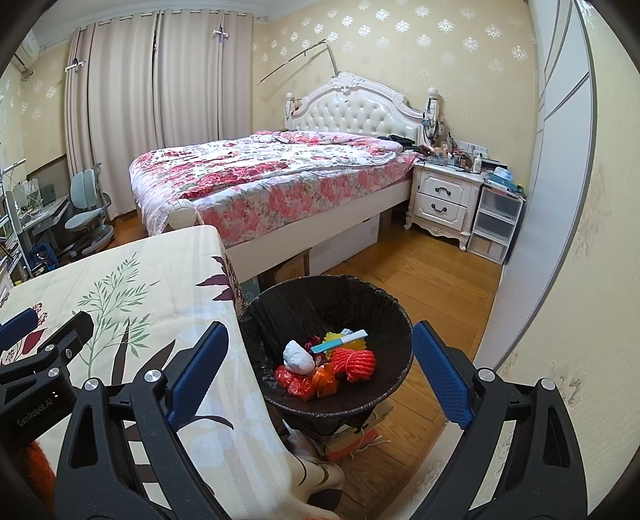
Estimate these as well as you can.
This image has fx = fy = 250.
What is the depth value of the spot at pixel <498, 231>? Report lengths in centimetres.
143.9
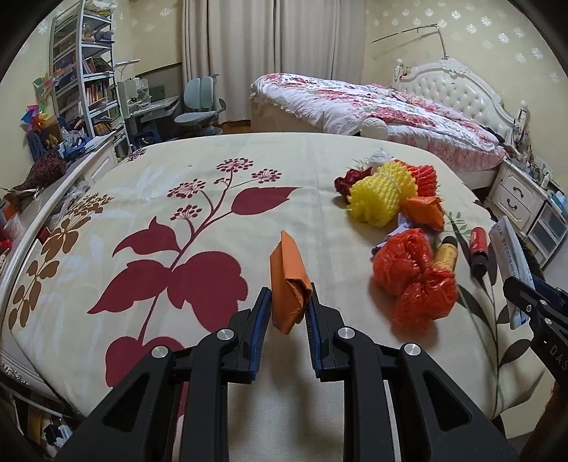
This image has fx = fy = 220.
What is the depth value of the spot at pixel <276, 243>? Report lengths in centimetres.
19.6
